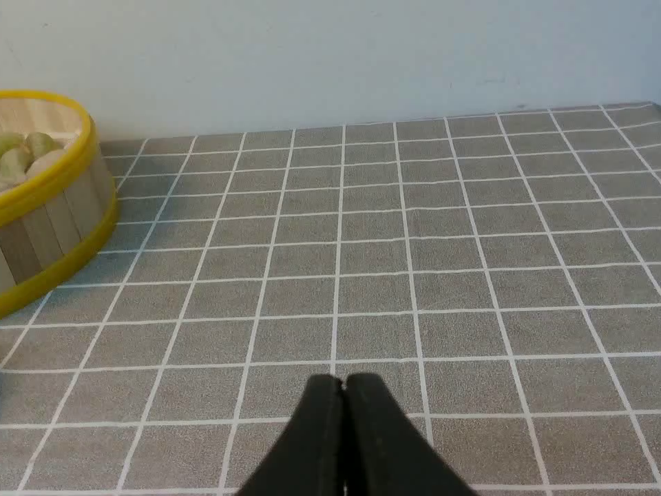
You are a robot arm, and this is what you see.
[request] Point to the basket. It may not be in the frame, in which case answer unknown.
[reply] 7,241
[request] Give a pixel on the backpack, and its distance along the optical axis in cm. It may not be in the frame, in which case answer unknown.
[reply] unknown
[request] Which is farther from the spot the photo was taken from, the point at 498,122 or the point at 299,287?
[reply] the point at 498,122
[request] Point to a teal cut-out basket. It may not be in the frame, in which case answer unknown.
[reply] unknown
